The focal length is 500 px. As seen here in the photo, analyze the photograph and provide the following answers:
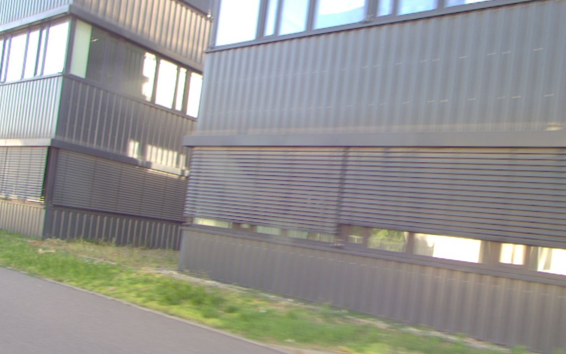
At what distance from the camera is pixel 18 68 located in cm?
1691

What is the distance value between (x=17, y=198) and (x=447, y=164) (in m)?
13.1

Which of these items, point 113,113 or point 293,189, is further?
point 113,113

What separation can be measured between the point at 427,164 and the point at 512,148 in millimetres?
1199

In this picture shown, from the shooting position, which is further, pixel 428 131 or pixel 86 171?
pixel 86 171

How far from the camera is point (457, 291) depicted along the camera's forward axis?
6.54 metres

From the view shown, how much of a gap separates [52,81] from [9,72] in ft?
11.5

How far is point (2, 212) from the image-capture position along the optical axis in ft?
53.4

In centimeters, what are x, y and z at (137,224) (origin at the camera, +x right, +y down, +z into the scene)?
(-461, 150, 1662)

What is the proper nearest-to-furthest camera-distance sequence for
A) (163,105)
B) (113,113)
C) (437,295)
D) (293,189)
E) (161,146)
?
(437,295), (293,189), (113,113), (161,146), (163,105)

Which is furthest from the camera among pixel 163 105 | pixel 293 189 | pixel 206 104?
pixel 163 105

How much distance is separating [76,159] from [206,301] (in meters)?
9.06

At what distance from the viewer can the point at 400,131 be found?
753 cm

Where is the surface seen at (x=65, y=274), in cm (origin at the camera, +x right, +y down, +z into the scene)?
(-400, 177, 966)

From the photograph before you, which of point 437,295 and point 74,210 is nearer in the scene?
point 437,295

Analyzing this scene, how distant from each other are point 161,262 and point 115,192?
14.1 feet

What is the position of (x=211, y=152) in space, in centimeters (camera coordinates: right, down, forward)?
(-139, -45, 1022)

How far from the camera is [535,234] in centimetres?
599

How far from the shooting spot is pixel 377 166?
7.64 m

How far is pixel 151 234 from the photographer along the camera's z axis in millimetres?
16736

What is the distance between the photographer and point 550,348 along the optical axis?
5.62 meters

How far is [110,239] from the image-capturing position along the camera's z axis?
15.9 metres

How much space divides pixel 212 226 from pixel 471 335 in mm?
5565
